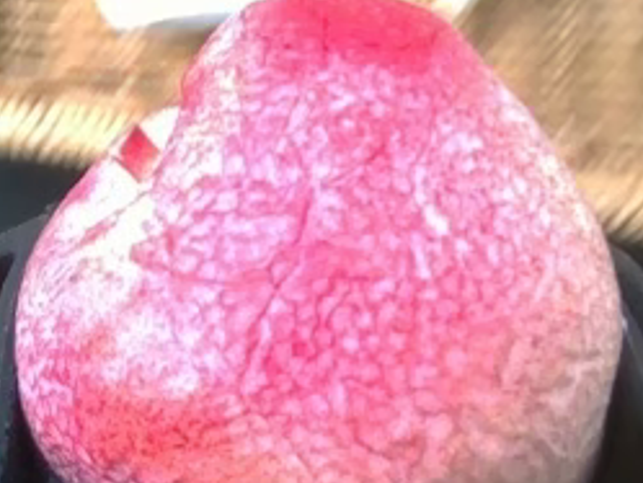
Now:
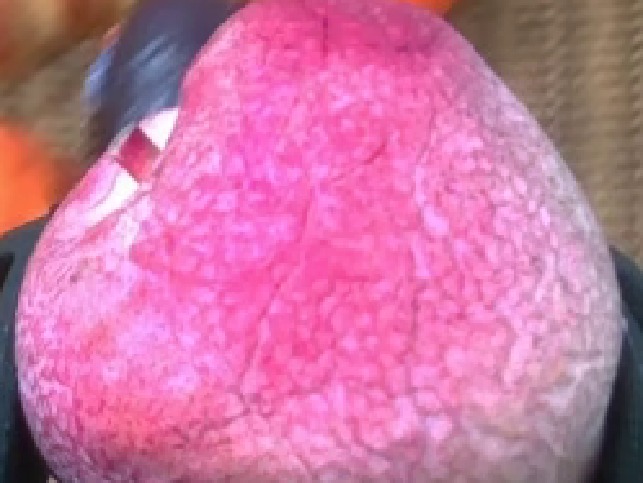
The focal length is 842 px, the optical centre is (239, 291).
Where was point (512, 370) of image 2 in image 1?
moved
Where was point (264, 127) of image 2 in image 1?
moved
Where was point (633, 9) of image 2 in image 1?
out of view
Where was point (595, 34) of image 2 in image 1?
out of view
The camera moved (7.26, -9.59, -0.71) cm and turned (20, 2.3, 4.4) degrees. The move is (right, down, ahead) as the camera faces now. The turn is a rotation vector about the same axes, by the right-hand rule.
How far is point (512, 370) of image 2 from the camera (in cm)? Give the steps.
In image 1: it moved, so can't triangulate
Depth ~ 8.4 cm
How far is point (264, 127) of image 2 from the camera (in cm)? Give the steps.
In image 1: it moved, so can't triangulate
Depth ~ 8.7 cm
